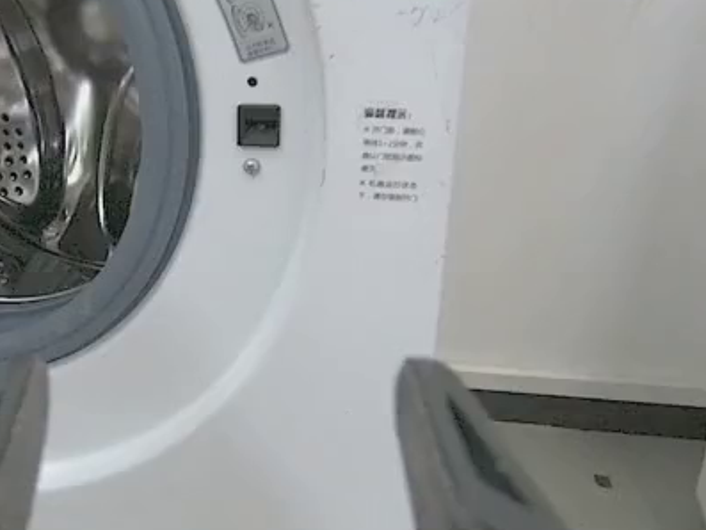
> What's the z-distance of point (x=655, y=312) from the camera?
100.5 centimeters
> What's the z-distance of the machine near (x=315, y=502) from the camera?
52.3 centimeters
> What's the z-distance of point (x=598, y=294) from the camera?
100.1 centimeters
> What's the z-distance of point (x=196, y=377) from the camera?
51.4 centimeters
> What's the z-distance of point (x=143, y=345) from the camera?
51.0 centimeters
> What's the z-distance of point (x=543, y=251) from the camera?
98.8 centimeters
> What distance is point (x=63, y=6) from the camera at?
79.4 centimeters
